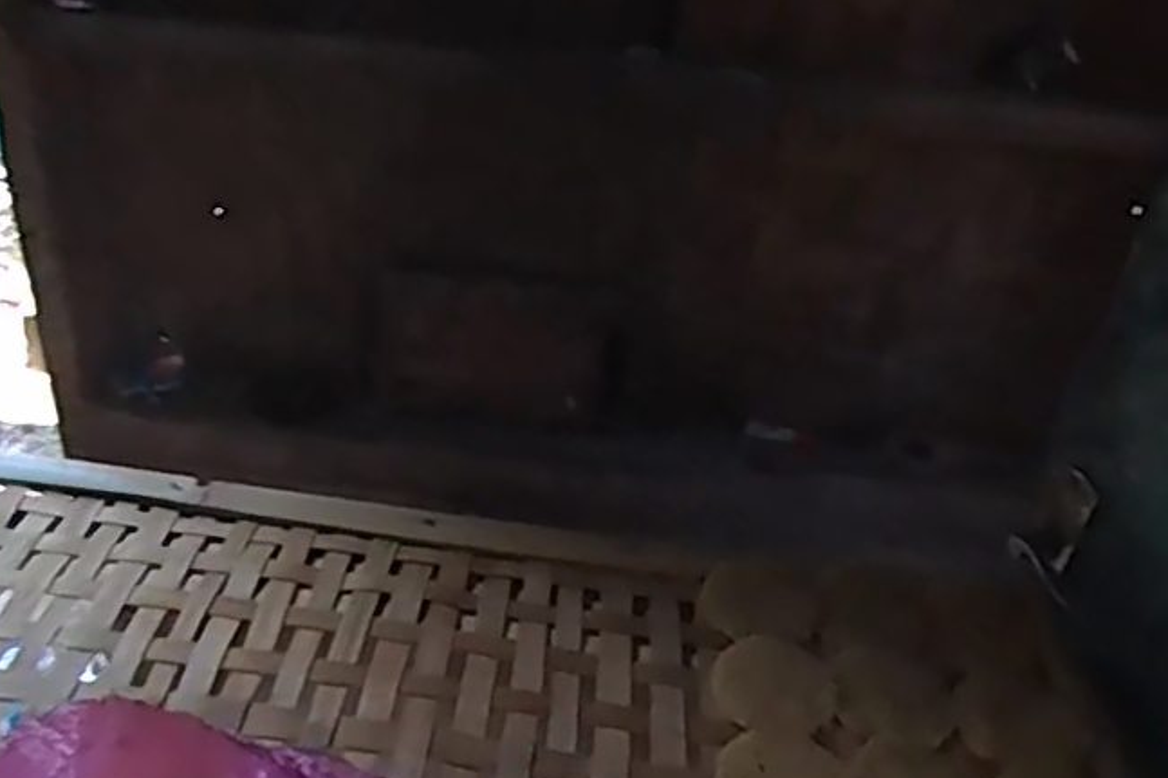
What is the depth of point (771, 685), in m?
0.657
